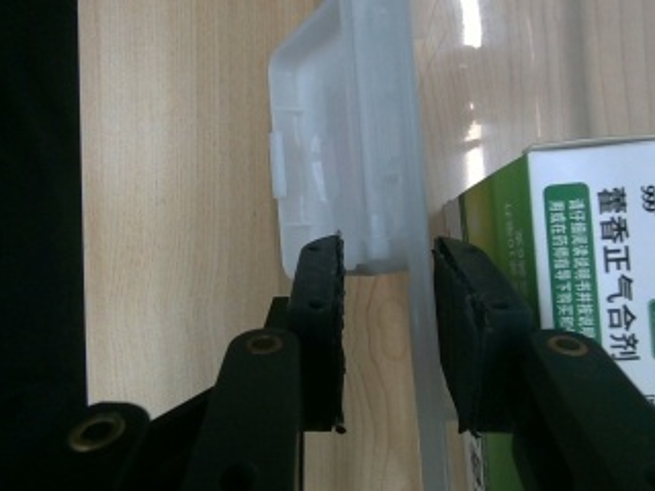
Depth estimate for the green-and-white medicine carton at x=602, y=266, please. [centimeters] About 8.3 cm.
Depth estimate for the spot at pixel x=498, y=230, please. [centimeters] About 9.0 cm.
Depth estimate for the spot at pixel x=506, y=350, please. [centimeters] About 7.0 cm.
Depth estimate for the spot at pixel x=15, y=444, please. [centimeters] About 24.4 cm.
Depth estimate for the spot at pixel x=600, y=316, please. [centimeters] About 8.3 cm.
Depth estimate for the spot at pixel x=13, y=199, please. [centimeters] About 25.2 cm.
